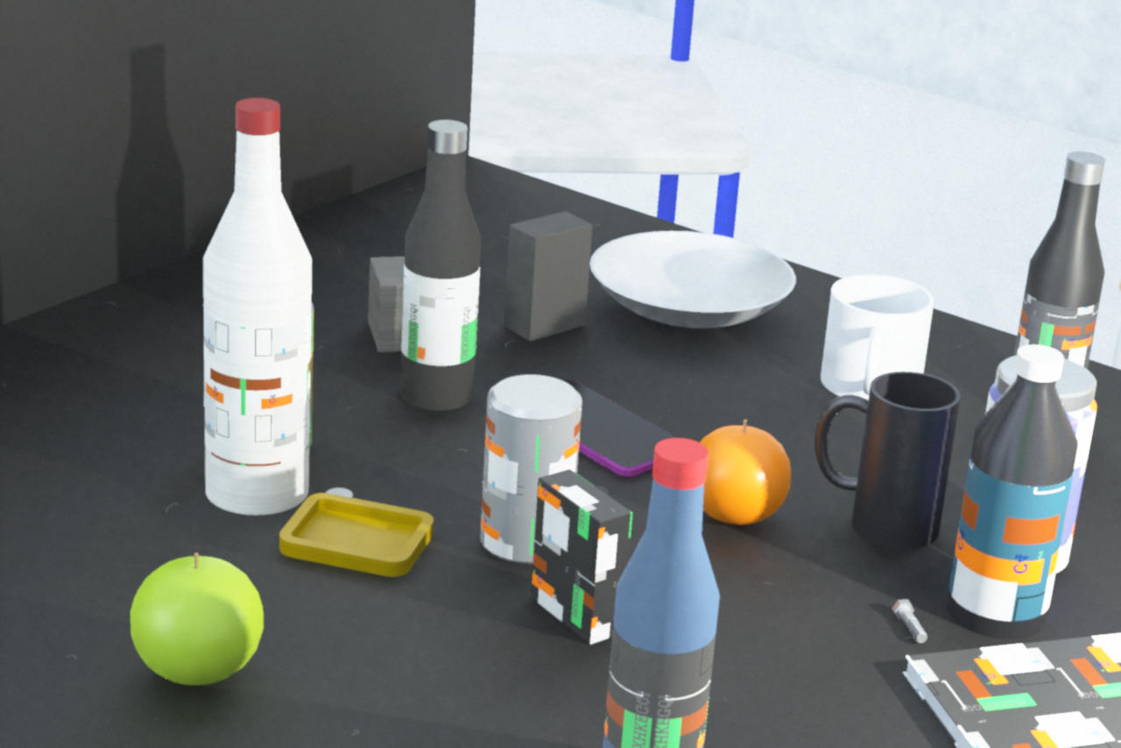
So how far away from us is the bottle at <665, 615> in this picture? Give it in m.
Looks like 1.25 m.
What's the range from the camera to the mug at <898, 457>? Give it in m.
It's about 1.59 m away.
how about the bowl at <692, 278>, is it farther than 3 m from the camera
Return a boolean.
false
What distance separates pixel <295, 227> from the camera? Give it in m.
About 1.55 m from the camera.
